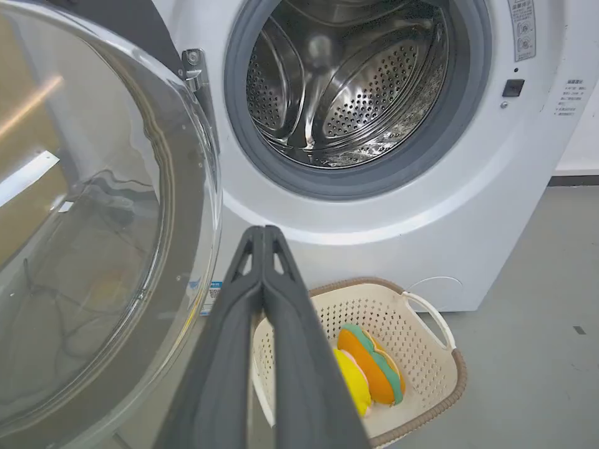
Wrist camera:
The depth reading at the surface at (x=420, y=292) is 631 mm.
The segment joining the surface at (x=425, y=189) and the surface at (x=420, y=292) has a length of 234 mm.
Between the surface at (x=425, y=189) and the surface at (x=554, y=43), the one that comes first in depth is the surface at (x=554, y=43).
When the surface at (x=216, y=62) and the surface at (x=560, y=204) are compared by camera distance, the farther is the surface at (x=560, y=204).
